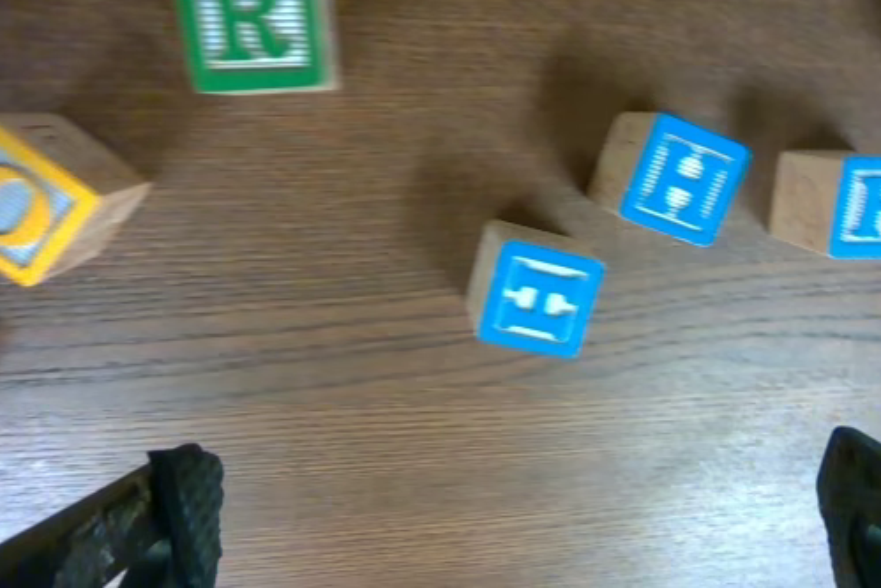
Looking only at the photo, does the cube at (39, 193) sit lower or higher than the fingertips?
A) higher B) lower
A)
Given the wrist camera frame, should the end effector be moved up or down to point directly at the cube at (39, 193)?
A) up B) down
A)
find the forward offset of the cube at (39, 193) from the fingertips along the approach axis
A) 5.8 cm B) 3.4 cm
A)
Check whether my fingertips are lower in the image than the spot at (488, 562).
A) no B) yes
A)
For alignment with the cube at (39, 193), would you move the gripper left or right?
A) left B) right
A)
